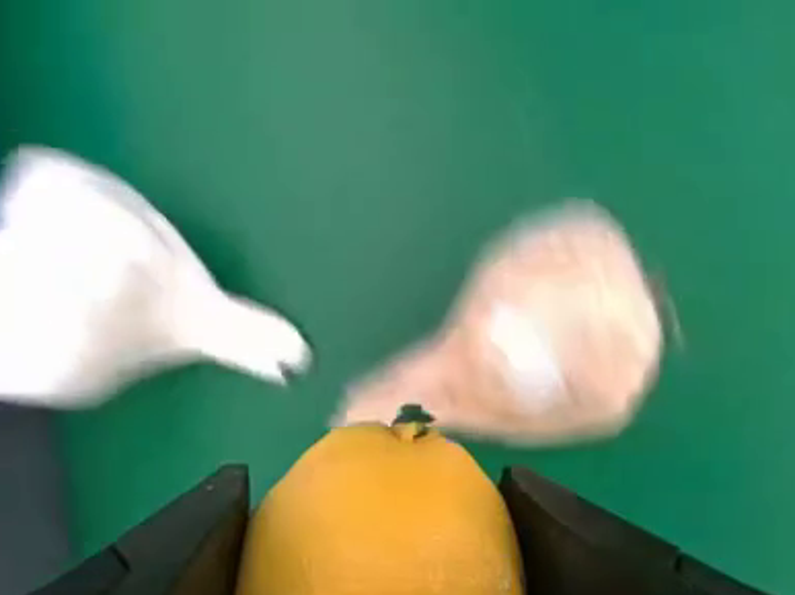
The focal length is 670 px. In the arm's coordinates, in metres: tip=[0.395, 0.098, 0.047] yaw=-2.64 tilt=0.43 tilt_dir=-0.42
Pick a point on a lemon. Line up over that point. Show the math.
Lemon: at (374, 585)
Going straight down, the gripper lands at: (382, 491)
Error right in the image ≈ 0.004 m
Error up in the image ≈ -0.005 m
Image right, in the arm's axes = (cos(yaw), sin(yaw)) = (cos(-2.64), sin(-2.64)) = (-0.877, -0.481)
Image up, in the arm's axes = (-sin(yaw), cos(yaw)) = (0.481, -0.877)
Move = error right * image right + error up * image up = 0.004 * (-0.877, -0.481) + (-0.005) * (0.481, -0.877) = (-0.006, 0.002) m
Goal = tip + move = (0.395, 0.098) + (-0.006, 0.002) = (0.389, 0.100) m
Distance to move = sqrt((-0.006)^2 + 0.002^2) = 0.006 m
Lined up already (within 0.02 m)? 0.006 < 0.02, so yes
